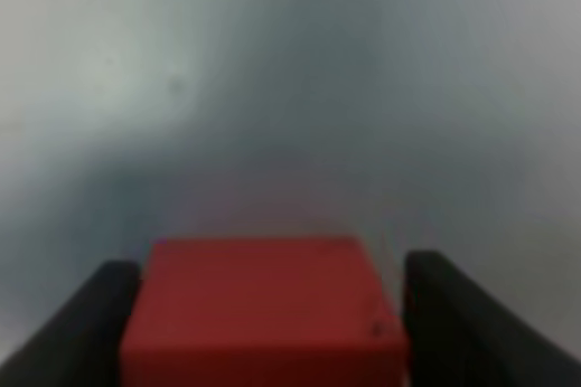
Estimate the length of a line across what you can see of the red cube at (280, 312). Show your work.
Actual span ≈ 3.8 cm
Opposite edges: (133, 312), (392, 312)
Span in the image = 392 - 133 = 259 px
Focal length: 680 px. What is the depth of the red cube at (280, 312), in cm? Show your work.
Distance from the camera = focal length * actual span / span in the image = 680 * 3.8 / 259 = 10.0 cm
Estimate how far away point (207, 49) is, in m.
0.128
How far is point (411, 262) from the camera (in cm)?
11.1
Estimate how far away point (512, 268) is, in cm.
13.5
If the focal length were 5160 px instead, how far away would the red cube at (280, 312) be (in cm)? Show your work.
Distance from the camera = focal length * actual span / span in the image = 5160 * 3.8 / 259 = 75.7 cm
